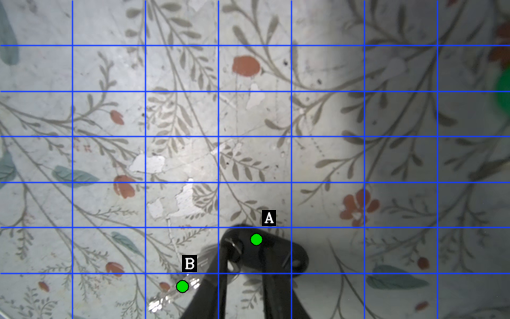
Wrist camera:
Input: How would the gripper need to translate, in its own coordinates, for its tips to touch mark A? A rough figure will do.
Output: 1 centimeter to the right, then 1 centimeter up, then 0 centimeters forward
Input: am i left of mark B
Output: no
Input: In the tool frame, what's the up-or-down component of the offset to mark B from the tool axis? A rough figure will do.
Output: 3 centimeters down
